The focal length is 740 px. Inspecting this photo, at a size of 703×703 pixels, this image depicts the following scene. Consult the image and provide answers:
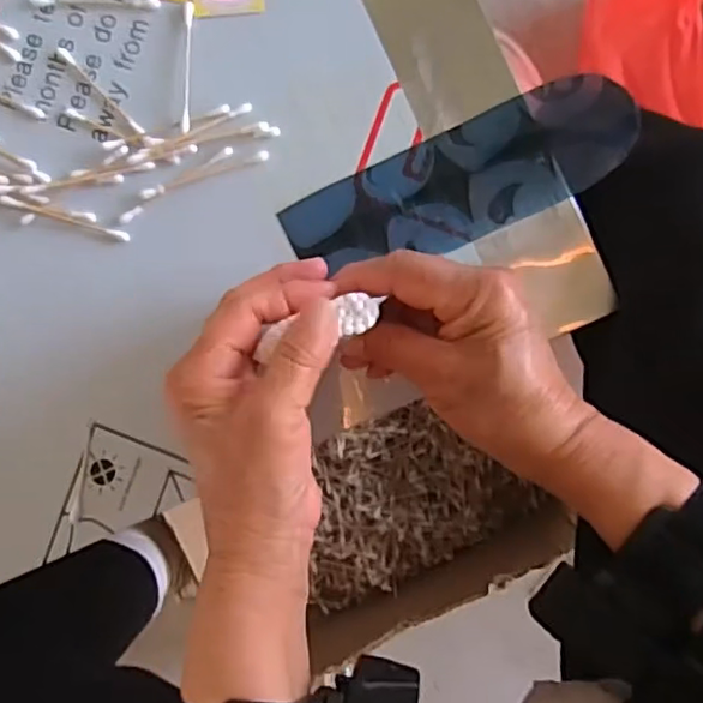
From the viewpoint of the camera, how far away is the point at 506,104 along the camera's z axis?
391mm

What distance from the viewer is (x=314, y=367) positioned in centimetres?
31.3

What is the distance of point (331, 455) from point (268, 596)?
50.8 centimetres

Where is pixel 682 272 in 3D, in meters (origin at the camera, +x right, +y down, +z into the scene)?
(0.162, -0.039, 0.368)

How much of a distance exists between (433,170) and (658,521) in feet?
0.67

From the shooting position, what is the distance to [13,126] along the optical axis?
40.3 cm

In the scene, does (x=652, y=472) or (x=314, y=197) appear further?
(x=314, y=197)

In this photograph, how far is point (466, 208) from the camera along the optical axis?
1.297 ft

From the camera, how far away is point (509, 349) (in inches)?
12.35

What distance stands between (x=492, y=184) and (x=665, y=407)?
142 millimetres

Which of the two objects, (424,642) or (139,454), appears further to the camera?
(424,642)

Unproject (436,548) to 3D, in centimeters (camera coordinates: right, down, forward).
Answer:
(8.9, 20.7, 80.7)

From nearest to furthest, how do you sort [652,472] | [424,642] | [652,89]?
1. [652,472]
2. [652,89]
3. [424,642]

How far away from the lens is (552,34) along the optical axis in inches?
32.44

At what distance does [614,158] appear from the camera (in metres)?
0.39

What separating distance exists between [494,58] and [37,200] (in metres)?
0.26

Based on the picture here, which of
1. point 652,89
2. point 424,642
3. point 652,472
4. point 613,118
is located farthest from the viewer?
point 424,642

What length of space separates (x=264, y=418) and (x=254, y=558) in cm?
5.5

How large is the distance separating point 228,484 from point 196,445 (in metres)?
0.02

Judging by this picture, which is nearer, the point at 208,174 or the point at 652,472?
the point at 652,472

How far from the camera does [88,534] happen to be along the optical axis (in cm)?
41.6

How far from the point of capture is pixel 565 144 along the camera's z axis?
0.39 meters

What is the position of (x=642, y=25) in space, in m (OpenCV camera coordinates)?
(0.240, -0.270, 0.603)
